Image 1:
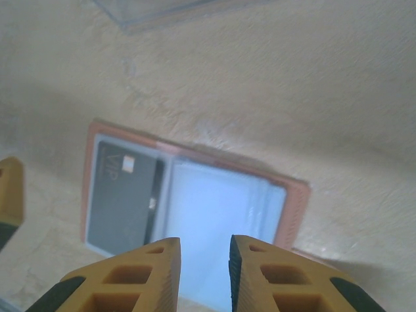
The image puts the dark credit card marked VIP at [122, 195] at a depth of 19.1 centimetres.
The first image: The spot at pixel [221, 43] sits 15.2 centimetres from the camera.
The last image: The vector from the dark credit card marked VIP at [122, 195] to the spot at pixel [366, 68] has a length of 17.3 centimetres.
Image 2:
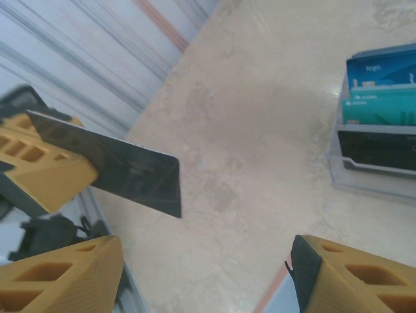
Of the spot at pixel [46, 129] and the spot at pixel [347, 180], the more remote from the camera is the spot at pixel [347, 180].
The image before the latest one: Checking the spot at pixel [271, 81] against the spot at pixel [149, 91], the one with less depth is the spot at pixel [271, 81].
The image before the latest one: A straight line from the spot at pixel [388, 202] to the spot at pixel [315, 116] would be 5.9 centimetres long.
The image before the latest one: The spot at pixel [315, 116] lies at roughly 14.1 centimetres from the camera.
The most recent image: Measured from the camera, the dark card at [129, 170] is 13.3 centimetres away.
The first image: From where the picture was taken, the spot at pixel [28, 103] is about 21.9 centimetres away.
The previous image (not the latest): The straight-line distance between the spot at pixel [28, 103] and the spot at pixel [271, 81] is 20.4 centimetres.
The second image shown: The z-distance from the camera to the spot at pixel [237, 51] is 54.0 centimetres.
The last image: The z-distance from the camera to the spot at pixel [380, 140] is 23.0 centimetres.
